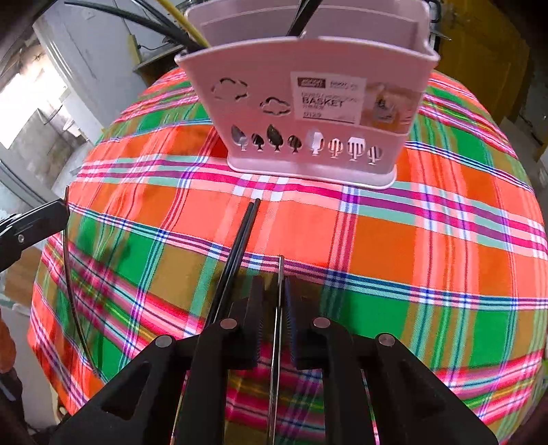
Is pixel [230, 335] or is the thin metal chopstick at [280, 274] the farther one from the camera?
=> The thin metal chopstick at [280, 274]
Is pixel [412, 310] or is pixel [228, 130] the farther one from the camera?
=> Pixel [228, 130]
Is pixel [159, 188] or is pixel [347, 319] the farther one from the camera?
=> Pixel [159, 188]
